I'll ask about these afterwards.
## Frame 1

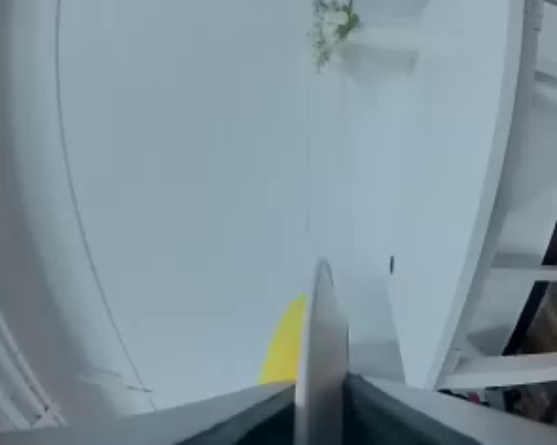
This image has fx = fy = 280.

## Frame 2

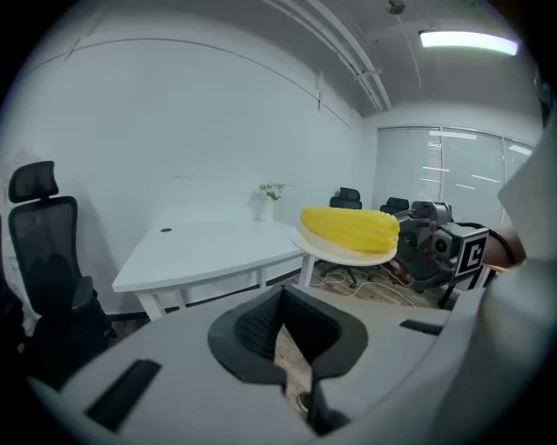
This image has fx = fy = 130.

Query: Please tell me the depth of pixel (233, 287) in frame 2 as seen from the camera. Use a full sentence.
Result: Relative to the camera, pixel (233, 287) in frame 2 sits at a depth of 1.2 metres.
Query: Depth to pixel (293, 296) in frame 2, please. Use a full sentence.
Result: Along the camera's viewing axis, pixel (293, 296) in frame 2 is 0.1 metres out.
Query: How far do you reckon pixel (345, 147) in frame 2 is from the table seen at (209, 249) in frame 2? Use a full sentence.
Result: Between pixel (345, 147) in frame 2 and the table seen at (209, 249) in frame 2, the distance is 2.2 metres.
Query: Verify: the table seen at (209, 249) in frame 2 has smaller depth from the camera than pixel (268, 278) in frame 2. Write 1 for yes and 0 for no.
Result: 1
